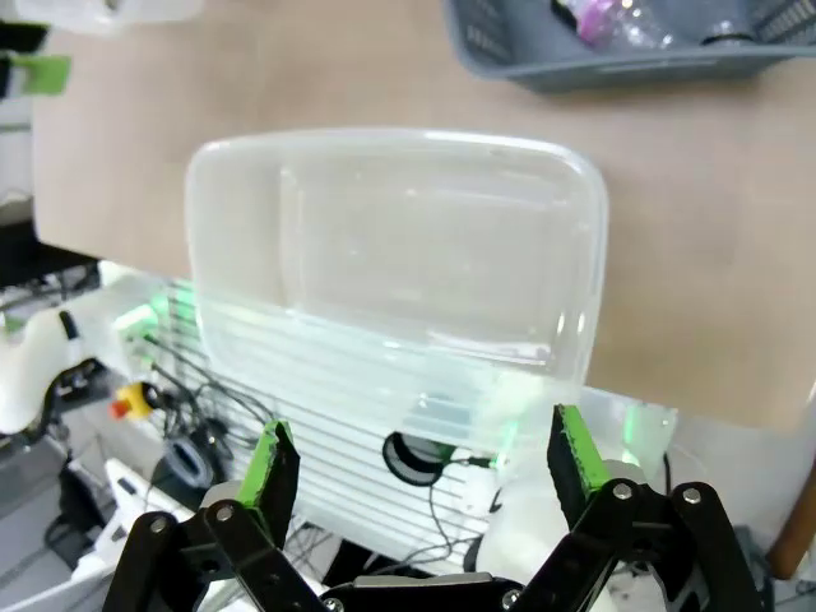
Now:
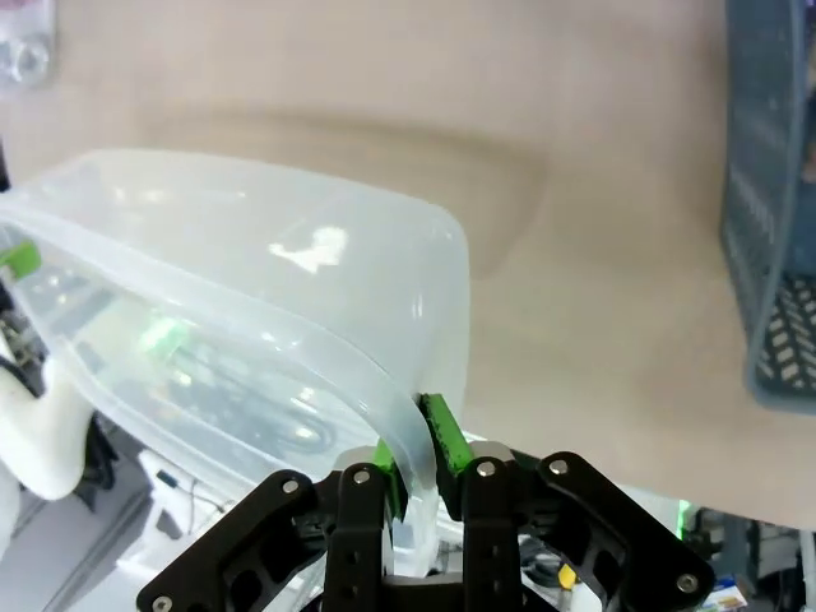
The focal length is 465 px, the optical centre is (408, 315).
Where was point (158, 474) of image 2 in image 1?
[119, 481]
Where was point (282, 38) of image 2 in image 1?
[226, 19]
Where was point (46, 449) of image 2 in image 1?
[10, 379]
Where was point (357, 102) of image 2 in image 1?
[264, 47]
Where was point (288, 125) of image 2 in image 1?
[224, 73]
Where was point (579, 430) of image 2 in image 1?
[443, 294]
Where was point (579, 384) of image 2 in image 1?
[430, 235]
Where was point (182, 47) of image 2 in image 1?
[169, 38]
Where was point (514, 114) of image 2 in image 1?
[351, 27]
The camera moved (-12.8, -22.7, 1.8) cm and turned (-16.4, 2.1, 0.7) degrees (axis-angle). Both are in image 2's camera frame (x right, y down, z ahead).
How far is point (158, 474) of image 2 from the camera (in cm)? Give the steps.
Match in image 1: (119, 481)
Lens distortion: too large to triangulate
Depth ≈ 92.0 cm
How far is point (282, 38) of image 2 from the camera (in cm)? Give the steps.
Match in image 1: (226, 19)
Lens distortion: too large to triangulate
Depth ≈ 27.1 cm
